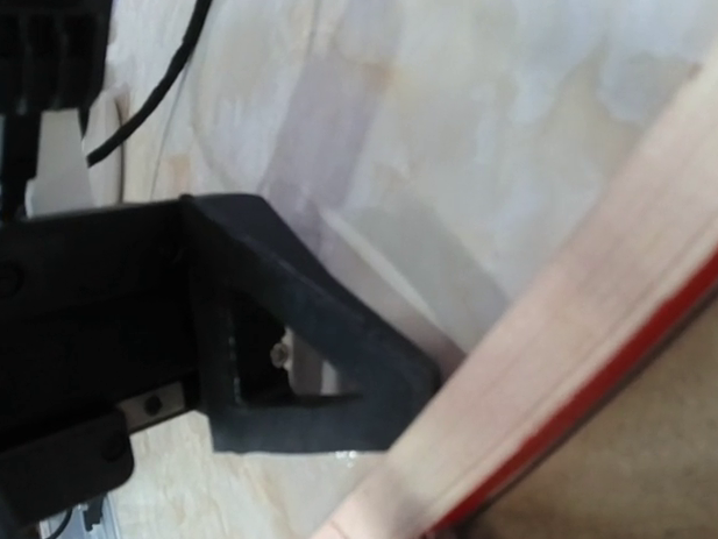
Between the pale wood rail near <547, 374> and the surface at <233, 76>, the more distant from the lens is the surface at <233, 76>.
